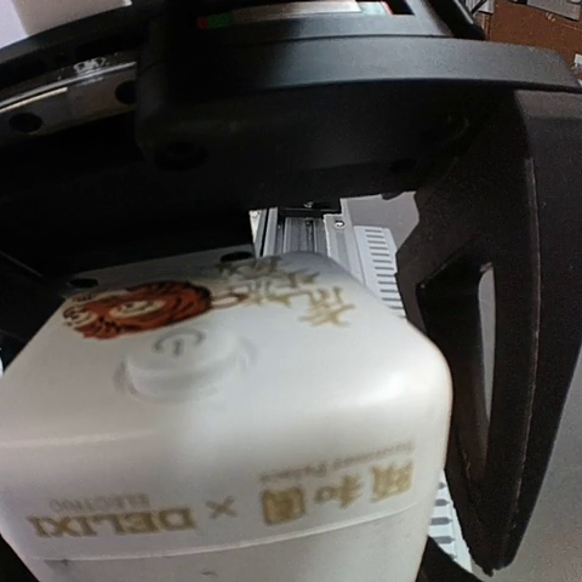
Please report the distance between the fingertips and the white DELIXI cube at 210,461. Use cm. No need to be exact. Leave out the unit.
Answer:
7
